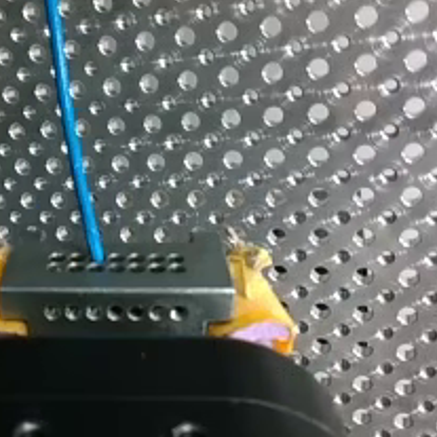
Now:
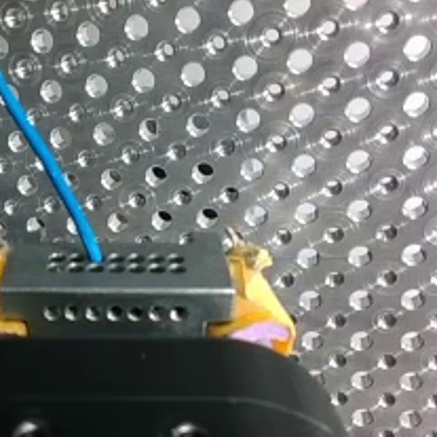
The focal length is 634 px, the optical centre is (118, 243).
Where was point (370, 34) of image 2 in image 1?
out of view
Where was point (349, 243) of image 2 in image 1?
out of view
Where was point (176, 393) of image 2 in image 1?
on the gripper
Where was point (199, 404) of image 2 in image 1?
on the gripper
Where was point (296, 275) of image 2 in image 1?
out of view
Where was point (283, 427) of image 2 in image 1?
on the gripper
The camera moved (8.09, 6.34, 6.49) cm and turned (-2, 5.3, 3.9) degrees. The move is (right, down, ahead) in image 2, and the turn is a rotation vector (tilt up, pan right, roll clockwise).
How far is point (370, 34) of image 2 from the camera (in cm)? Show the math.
Same point in image 1: out of view, so can't triangulate
Depth ≈ 22.9 cm
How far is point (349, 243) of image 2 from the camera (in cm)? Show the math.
Same point in image 1: out of view, so can't triangulate
Depth ≈ 26.0 cm
